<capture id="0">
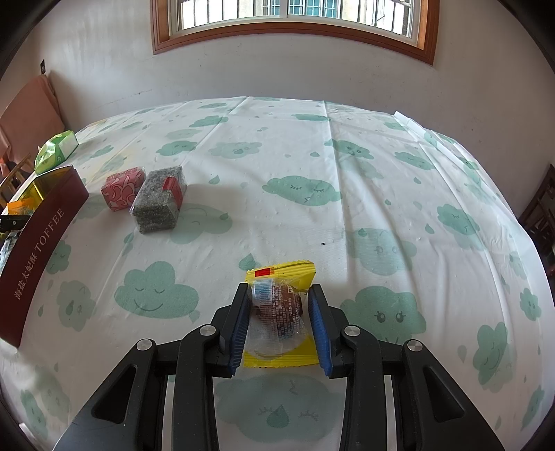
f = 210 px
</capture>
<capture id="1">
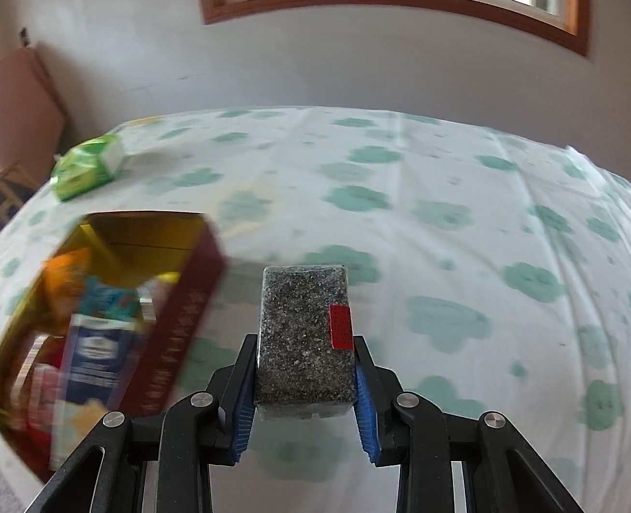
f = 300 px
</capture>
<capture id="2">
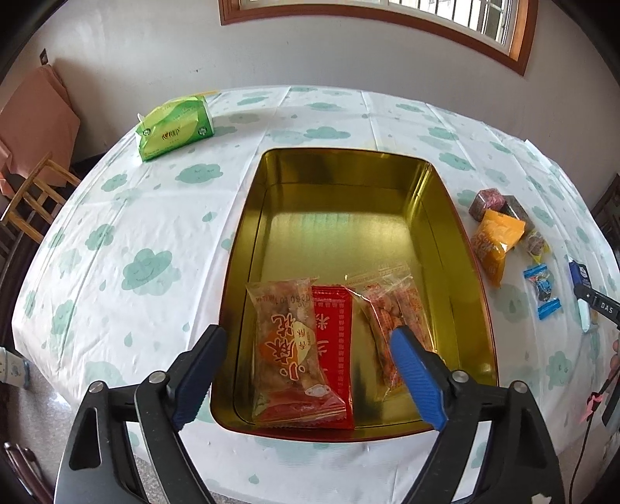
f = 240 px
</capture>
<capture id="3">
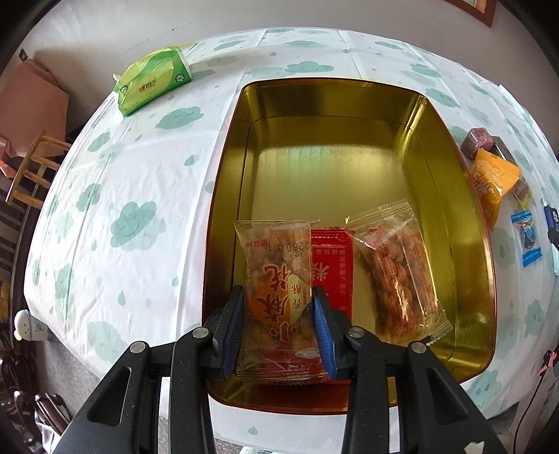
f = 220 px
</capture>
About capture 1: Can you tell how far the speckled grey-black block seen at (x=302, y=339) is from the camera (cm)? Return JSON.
{"result_cm": 10.2}
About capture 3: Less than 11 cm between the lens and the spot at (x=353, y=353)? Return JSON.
{"result": true}
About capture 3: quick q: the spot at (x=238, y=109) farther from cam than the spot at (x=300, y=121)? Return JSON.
{"result": false}
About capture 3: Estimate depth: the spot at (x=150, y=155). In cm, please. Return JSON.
{"result_cm": 20.7}
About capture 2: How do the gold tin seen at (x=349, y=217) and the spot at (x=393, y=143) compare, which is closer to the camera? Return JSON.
{"result": "gold tin seen at (x=349, y=217)"}
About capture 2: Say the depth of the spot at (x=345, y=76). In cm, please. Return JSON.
{"result_cm": 87.9}
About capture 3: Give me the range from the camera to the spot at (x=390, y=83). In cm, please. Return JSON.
{"result_cm": 21.4}
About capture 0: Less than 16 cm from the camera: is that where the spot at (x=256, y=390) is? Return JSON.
{"result": true}
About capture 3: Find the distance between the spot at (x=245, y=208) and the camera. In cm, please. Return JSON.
{"result_cm": 16.5}
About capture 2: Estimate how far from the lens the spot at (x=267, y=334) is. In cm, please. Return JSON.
{"result_cm": 13.9}
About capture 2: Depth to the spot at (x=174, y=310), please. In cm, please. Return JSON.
{"result_cm": 18.1}
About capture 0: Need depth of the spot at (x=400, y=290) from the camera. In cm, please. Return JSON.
{"result_cm": 13.4}
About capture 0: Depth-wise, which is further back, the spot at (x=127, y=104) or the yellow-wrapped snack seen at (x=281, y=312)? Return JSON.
{"result": "spot at (x=127, y=104)"}
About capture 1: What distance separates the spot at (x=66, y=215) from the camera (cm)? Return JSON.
{"result_cm": 35.4}
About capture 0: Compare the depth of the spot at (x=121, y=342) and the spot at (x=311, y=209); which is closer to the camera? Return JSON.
{"result": "spot at (x=121, y=342)"}
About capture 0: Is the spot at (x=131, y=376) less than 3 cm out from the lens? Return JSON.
{"result": false}
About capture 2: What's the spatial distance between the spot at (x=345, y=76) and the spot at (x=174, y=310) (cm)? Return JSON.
{"result_cm": 120.5}
